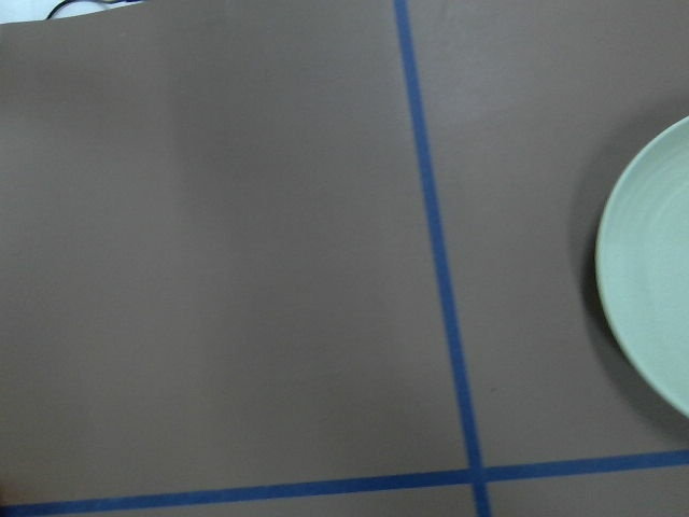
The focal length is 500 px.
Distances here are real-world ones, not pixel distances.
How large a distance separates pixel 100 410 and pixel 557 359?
0.347 m

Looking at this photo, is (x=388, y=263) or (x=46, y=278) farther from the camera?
(x=46, y=278)

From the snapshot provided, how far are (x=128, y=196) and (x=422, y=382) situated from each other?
275 mm

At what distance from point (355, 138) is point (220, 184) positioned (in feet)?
0.372

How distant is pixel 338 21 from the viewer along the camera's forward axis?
0.394 metres

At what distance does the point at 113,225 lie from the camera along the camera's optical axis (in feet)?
1.325

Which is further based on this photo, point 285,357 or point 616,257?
point 285,357

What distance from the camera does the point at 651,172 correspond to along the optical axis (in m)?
0.333

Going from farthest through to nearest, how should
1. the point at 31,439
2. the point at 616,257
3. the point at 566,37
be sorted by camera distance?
1. the point at 31,439
2. the point at 566,37
3. the point at 616,257

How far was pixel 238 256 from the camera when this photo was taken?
38.7 cm

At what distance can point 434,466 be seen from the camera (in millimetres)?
352

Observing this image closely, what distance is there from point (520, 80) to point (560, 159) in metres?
0.067

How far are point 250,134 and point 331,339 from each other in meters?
0.174

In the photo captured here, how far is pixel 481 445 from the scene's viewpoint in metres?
0.349

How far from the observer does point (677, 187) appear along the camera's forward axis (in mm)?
339

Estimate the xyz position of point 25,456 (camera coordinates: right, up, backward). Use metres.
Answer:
(-0.255, -0.160, -0.395)

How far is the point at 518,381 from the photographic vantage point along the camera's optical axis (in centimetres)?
35.0

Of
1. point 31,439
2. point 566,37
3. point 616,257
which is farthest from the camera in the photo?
point 31,439

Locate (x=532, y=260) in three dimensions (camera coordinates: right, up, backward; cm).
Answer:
(13.4, -0.2, -35.6)

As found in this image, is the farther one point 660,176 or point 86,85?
point 86,85

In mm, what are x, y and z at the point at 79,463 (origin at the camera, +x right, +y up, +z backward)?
(-208, -162, -388)

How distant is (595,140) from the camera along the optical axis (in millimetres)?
358

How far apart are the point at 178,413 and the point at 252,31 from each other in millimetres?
308
